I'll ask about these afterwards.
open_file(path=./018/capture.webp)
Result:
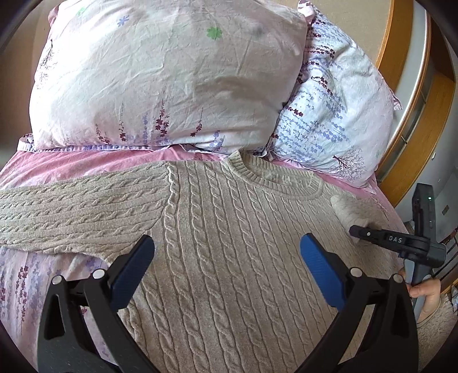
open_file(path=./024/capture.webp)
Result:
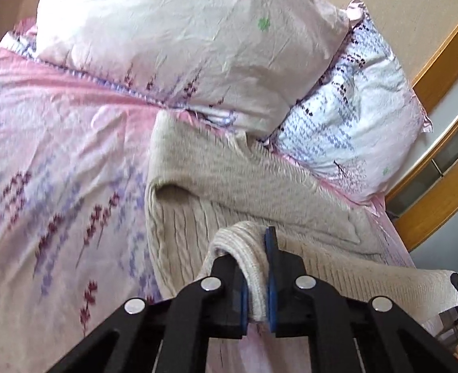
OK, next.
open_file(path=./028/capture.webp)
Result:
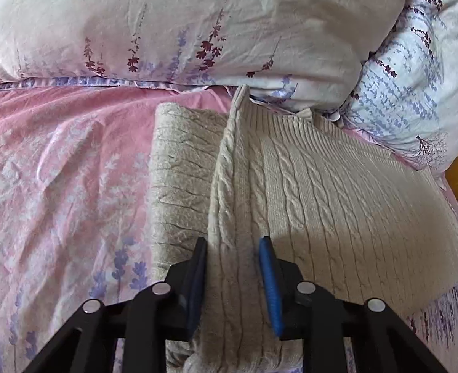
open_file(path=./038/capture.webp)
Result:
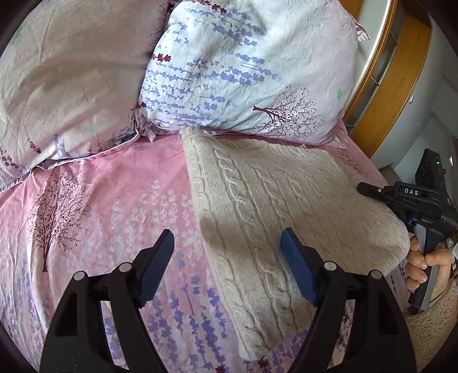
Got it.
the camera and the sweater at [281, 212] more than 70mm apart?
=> yes
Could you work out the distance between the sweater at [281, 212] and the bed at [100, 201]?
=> Estimated: 179mm.
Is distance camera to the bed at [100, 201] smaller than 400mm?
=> yes
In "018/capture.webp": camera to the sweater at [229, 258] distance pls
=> Depth: 170mm.
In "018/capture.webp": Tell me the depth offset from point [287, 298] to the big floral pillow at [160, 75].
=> Roughly 29mm farther from the camera.
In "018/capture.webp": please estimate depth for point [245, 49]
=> Estimated at 196mm.
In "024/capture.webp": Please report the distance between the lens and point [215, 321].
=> Point [215, 321] sits about 68mm away.
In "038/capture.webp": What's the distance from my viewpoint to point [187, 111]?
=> I'd estimate 197mm.
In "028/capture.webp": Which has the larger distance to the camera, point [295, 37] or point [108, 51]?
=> My answer is point [295, 37].
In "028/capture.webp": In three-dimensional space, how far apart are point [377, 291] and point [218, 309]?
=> It comes to 123mm.
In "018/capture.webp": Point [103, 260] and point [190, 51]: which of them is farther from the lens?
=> I think point [190, 51].
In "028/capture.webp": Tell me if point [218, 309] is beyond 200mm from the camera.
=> no
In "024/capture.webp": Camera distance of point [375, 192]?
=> Maybe 594mm.
